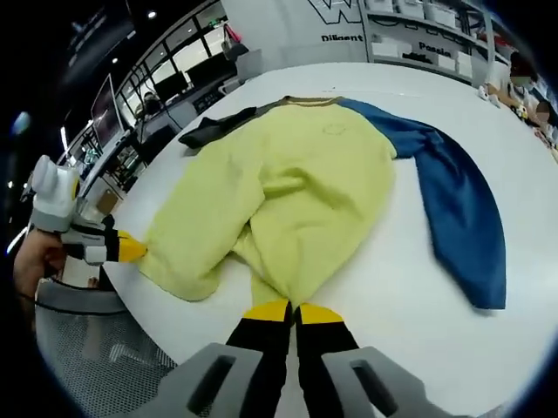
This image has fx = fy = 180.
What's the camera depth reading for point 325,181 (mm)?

163 mm

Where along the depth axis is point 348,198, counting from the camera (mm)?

151 mm

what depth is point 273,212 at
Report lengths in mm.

168 mm

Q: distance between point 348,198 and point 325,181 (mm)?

26 mm

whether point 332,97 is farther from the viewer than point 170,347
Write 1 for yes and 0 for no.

1

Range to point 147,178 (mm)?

349 mm

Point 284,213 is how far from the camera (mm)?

164 mm

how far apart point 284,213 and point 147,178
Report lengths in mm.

407 mm

